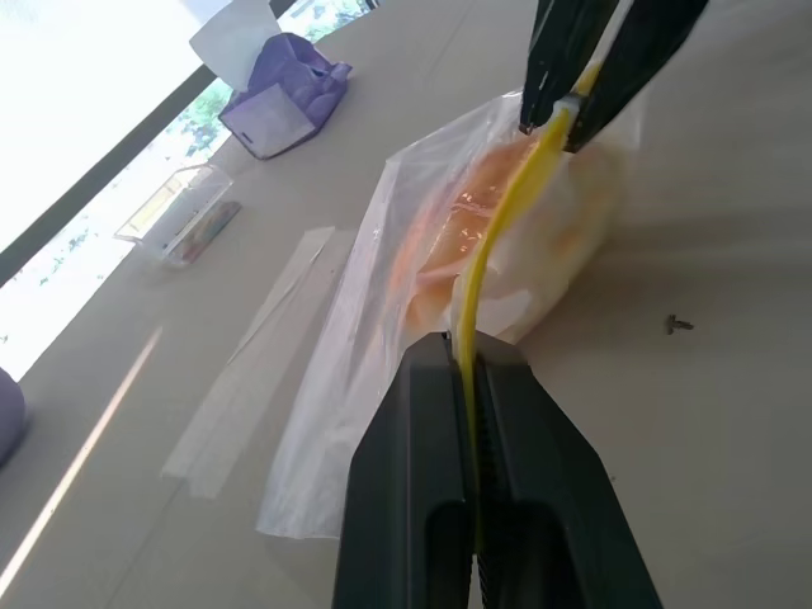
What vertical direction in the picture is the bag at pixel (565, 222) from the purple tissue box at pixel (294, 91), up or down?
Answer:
down
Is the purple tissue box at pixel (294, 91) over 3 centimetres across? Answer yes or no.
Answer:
yes
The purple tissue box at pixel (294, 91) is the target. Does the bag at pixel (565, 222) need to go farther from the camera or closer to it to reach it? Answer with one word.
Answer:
farther
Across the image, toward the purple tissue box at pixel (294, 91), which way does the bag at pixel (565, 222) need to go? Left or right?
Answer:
left
